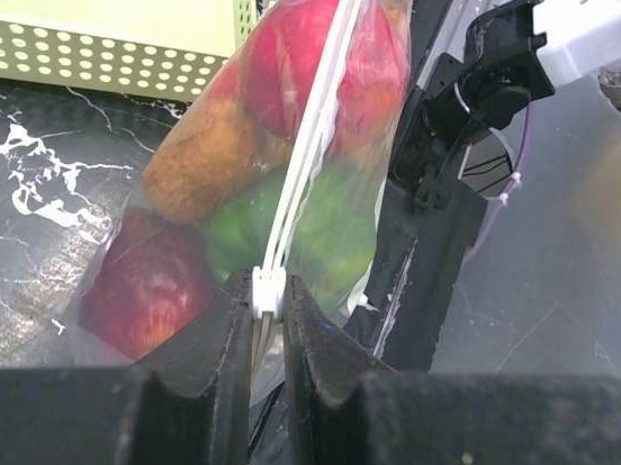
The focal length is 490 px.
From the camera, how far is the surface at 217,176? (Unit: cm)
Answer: 20
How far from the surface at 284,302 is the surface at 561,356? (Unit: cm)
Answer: 48
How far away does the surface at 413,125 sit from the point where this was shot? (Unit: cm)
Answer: 52
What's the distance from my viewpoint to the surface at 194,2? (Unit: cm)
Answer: 46
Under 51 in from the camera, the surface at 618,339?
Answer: yep
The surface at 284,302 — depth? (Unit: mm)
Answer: 123
